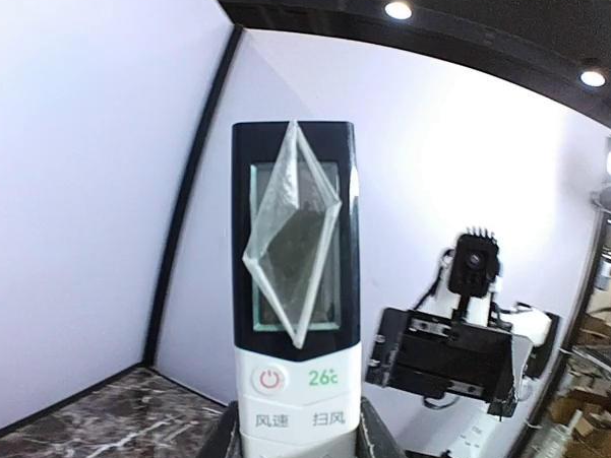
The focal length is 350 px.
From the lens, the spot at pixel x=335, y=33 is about 274.0 cm away.
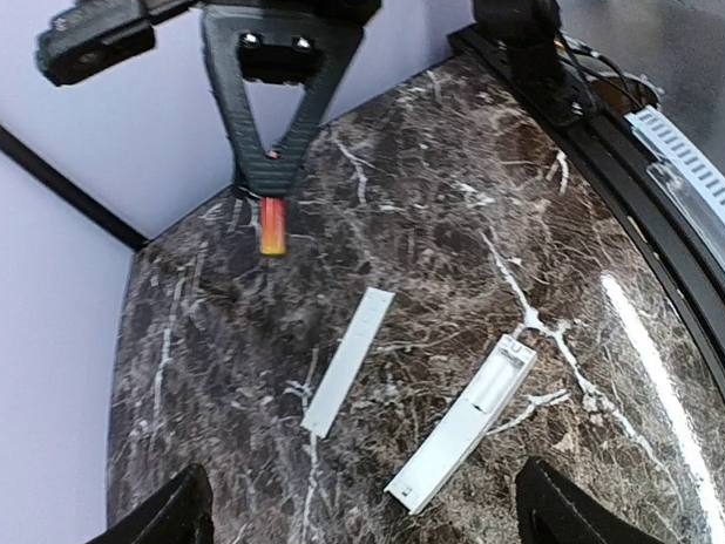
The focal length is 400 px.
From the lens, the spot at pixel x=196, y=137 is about 64.6 cm away.
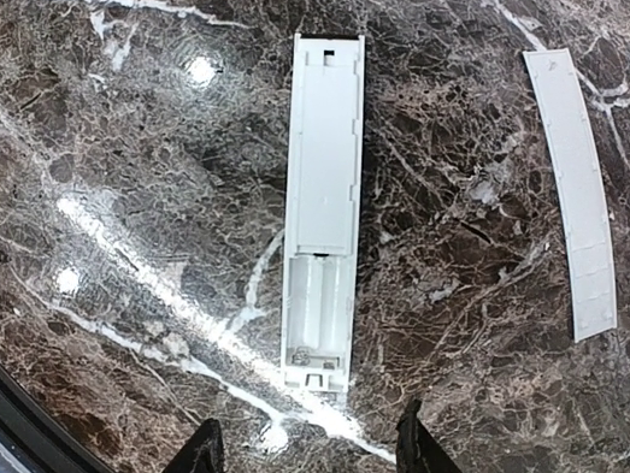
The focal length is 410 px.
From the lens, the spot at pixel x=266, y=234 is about 18.5 cm away.
